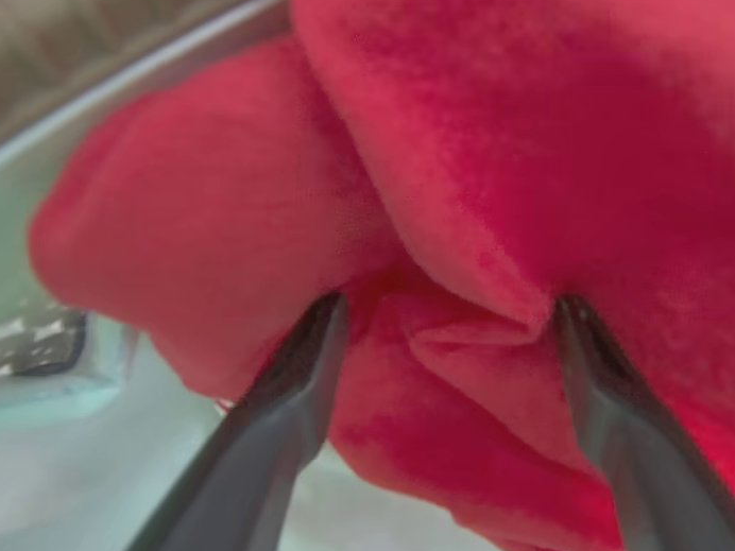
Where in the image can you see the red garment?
(713, 235)

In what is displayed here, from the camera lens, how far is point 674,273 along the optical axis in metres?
0.097

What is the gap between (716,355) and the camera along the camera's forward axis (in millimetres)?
96

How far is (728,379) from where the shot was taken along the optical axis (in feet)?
0.312

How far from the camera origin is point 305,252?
10.4 cm

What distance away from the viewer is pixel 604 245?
0.097 m

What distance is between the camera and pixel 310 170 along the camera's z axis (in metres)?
0.098
